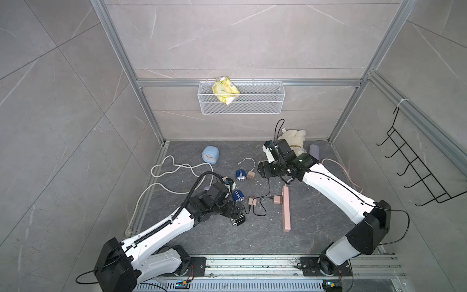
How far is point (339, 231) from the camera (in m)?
0.850
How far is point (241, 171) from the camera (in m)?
1.029
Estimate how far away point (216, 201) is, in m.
0.613
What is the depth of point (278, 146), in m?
0.600
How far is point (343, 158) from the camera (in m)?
1.202
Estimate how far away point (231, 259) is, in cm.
78.4
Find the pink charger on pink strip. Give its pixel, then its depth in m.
(278, 199), 0.927 m
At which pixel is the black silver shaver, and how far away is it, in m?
(242, 218), 0.858 m
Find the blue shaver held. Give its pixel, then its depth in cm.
(241, 175), 101.3 cm
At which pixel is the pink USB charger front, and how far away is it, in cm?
(250, 174), 102.5 cm
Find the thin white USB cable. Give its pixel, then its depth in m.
(239, 163), 1.092 m
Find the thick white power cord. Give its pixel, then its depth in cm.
(168, 189), 96.9 cm
